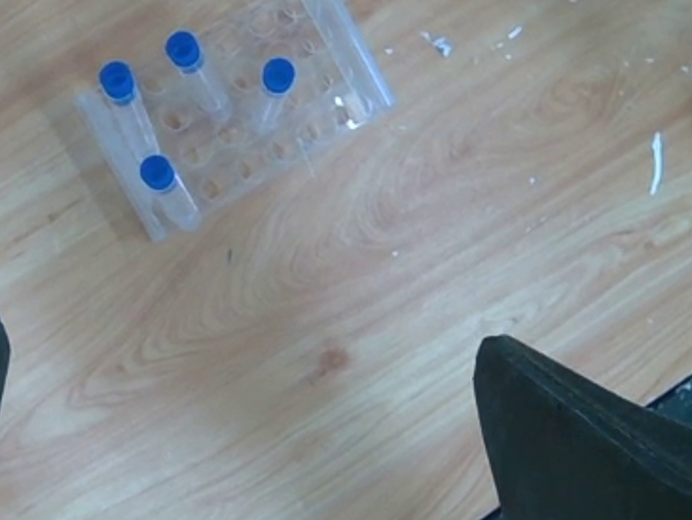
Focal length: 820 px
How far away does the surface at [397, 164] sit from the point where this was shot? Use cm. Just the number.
43.1
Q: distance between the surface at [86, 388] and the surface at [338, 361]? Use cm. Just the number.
12.8
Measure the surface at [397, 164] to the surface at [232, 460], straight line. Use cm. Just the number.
17.3
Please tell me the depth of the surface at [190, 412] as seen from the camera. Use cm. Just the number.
40.7
